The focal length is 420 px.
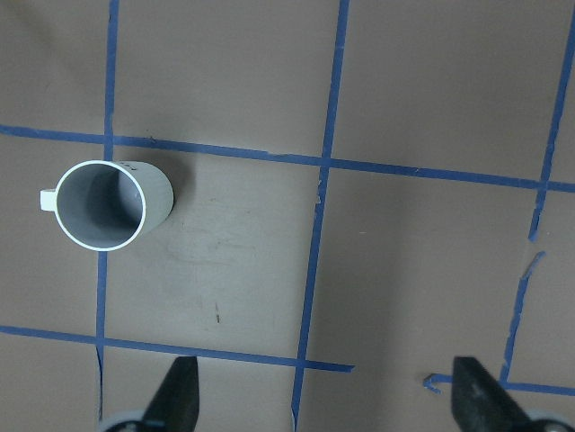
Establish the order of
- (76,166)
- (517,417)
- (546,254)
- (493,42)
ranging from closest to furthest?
(517,417)
(76,166)
(493,42)
(546,254)

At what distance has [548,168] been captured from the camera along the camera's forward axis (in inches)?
17.86

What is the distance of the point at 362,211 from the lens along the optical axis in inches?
18.37

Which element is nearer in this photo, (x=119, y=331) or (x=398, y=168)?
(x=398, y=168)

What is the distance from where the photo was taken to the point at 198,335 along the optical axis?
495 millimetres

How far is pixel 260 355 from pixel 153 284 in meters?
0.152

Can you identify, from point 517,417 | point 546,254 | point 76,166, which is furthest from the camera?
point 546,254

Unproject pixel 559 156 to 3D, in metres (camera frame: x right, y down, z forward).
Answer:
(0.292, -0.067, 0.451)

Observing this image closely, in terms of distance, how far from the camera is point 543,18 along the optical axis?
0.431 meters

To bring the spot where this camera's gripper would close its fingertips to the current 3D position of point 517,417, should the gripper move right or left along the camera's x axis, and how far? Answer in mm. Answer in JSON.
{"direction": "right", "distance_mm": 48}

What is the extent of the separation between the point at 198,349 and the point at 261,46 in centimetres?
35.2

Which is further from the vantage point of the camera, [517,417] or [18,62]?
[18,62]

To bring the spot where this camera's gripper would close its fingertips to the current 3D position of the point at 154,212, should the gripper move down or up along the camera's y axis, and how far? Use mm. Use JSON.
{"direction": "up", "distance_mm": 62}

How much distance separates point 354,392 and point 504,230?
0.842 feet

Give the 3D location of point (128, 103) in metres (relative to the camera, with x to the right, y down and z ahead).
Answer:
(-0.176, -0.124, 0.455)

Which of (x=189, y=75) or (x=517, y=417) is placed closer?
(x=517, y=417)

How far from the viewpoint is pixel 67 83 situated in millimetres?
453

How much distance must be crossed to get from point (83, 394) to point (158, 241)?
217mm

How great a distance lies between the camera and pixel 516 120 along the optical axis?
447 mm

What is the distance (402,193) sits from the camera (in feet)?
1.517

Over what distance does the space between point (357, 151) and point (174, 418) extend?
1.243 feet

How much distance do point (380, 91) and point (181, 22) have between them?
0.223 metres

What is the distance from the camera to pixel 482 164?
0.455m

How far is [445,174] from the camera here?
1.501 ft

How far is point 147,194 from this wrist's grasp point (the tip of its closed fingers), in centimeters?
28.1

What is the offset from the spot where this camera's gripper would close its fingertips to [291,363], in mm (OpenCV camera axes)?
(-10, 116, 337)

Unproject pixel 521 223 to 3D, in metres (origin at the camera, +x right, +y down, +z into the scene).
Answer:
(0.258, 0.007, 0.464)
